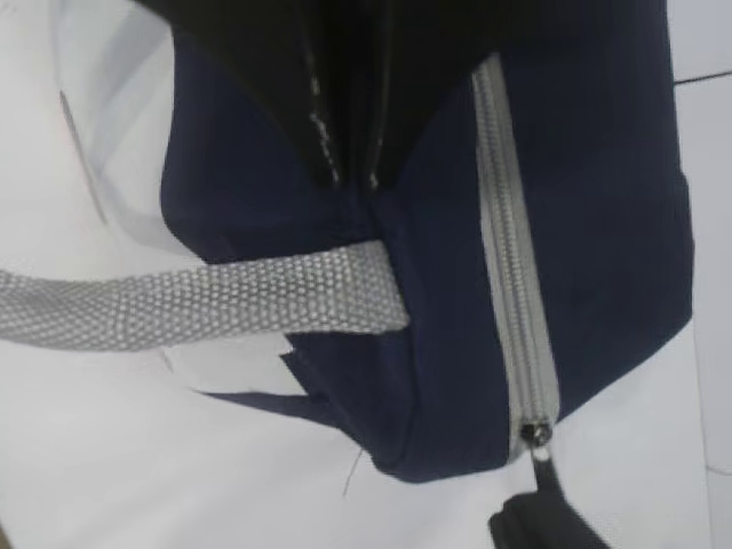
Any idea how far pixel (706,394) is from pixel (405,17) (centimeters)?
Approx. 50 centimetres
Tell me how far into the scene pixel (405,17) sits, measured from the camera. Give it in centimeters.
Approx. 6 centimetres
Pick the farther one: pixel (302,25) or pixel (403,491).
Pixel (403,491)
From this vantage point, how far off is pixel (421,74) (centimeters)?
Approx. 8 centimetres
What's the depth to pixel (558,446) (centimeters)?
Approx. 37 centimetres
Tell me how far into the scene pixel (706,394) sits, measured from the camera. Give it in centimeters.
Approx. 46 centimetres
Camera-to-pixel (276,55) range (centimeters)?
Approx. 7 centimetres
